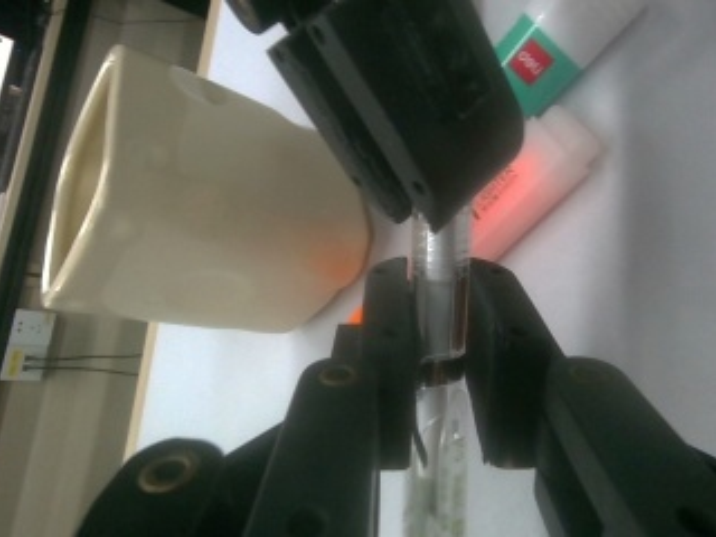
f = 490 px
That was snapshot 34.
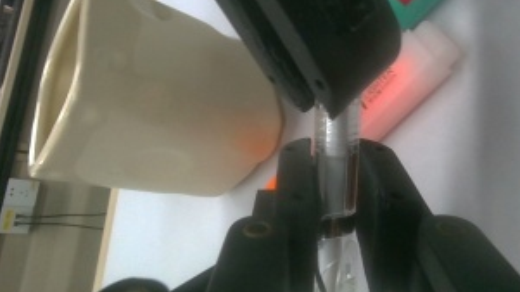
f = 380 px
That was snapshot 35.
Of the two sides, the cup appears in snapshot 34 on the left.
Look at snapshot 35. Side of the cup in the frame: left.
